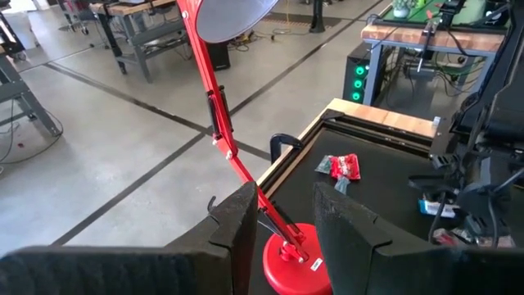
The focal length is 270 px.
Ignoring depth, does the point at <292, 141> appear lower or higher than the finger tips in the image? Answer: In the image, the point at <292, 141> appears higher than the finger tips.
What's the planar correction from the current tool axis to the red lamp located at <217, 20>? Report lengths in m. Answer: The sideways and vertical offset from the gripper's axis to the red lamp located at <217, 20> is 0.061 m to the left and 0.089 m up.
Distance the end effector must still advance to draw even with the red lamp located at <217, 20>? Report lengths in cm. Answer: 21.6 cm or so.
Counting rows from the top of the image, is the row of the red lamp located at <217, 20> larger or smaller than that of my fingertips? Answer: The row number is smaller for the red lamp located at <217, 20>.
